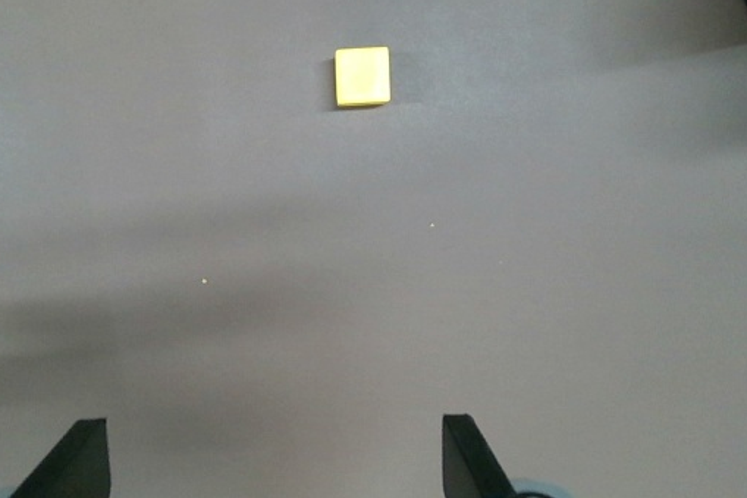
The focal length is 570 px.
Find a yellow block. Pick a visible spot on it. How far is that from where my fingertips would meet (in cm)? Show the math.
Where the fingertips would meet: pixel (276, 426), depth ≈ 16.4 cm
Yellow block: pixel (363, 77), depth ≈ 51.4 cm
Forward = object depth − fingertip depth = 51.4 − 16.4 = 35.0 cm
Right of the fingertips ≈ 5.6 cm
Down from the fingertips ≈ -18.9 cm
Distance = √(forward² + right² + down²) = √(35.0² + 5.6² + (-18.9)²) = 40.2 cm
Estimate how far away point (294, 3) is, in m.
0.551
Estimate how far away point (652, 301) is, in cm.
57.7
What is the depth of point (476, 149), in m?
0.563
